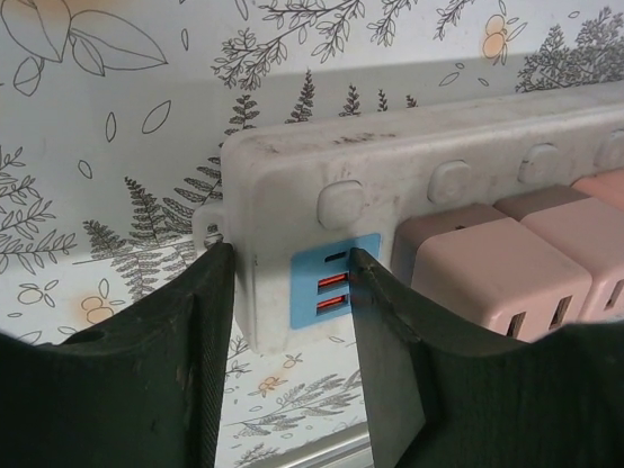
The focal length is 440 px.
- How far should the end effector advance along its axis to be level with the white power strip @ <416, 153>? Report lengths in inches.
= 0.7
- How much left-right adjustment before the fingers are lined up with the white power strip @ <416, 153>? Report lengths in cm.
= right: 3.9
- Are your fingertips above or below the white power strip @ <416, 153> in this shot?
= below
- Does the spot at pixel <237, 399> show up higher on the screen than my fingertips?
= no
